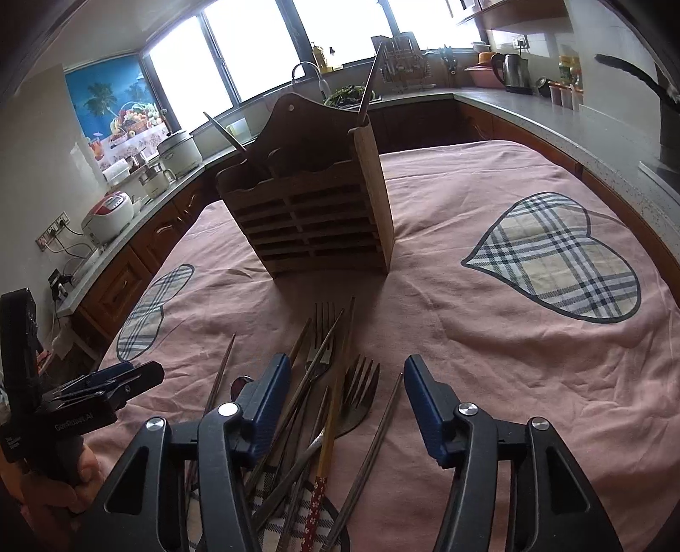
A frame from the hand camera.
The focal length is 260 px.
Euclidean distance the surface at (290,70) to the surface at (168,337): 2029 mm.
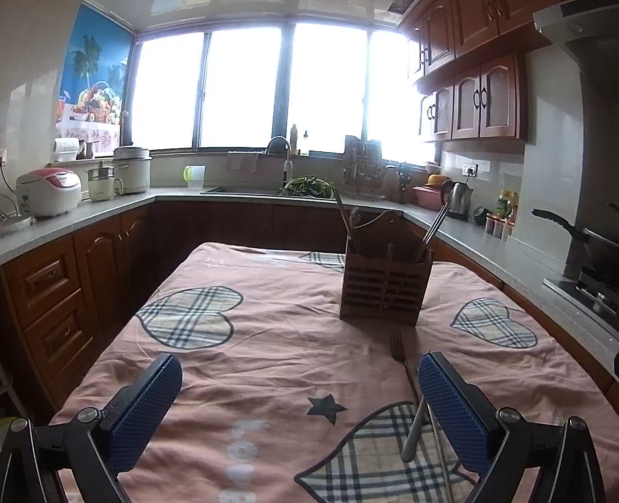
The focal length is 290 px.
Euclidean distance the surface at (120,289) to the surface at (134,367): 1142 mm.
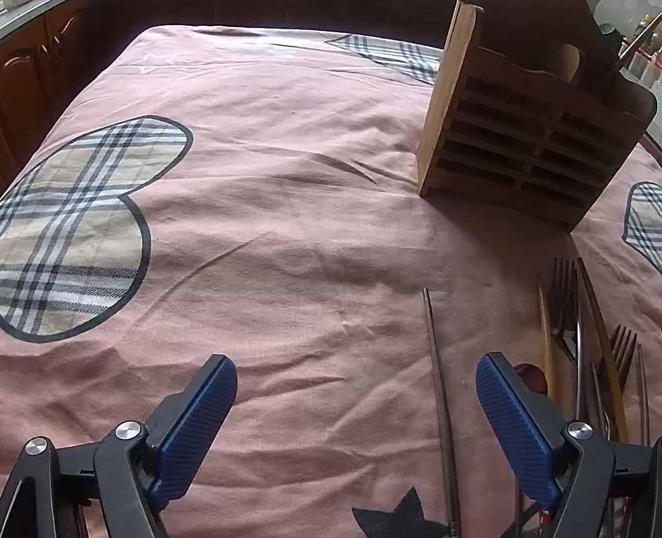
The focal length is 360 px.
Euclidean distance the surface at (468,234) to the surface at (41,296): 271 mm.
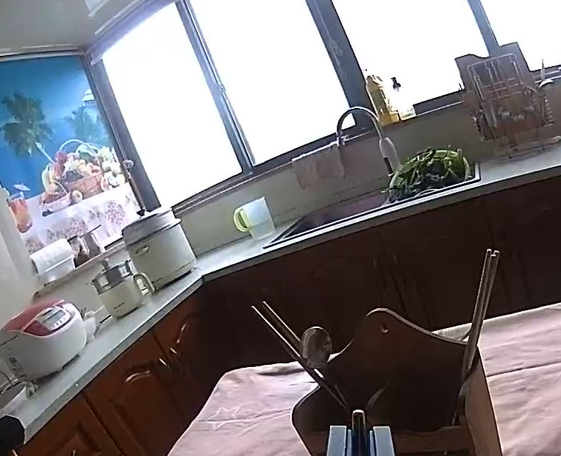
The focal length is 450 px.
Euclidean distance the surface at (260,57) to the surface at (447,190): 1310 mm.
